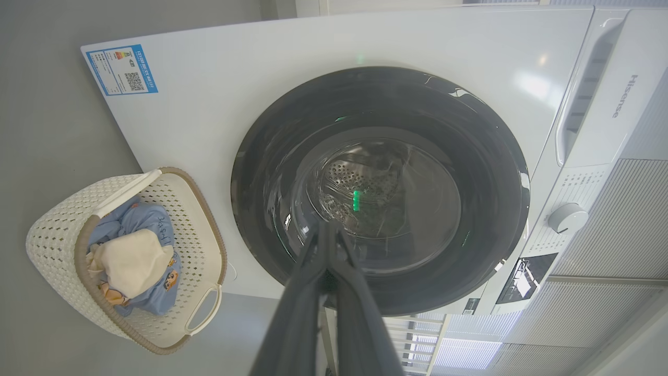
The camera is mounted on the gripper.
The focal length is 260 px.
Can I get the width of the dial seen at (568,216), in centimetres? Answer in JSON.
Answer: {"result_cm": 5}
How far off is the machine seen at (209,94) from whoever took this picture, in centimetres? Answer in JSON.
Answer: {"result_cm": 36}
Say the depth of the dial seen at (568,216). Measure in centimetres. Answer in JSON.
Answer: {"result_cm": 39}
